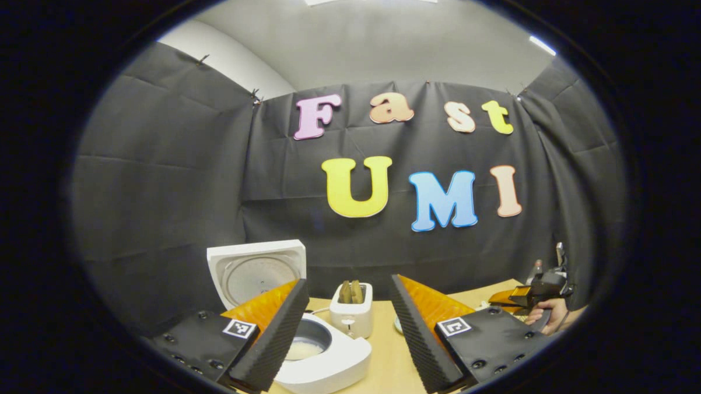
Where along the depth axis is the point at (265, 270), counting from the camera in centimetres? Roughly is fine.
41 centimeters
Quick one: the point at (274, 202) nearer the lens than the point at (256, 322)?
No
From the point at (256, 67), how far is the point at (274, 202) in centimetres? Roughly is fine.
203 centimeters
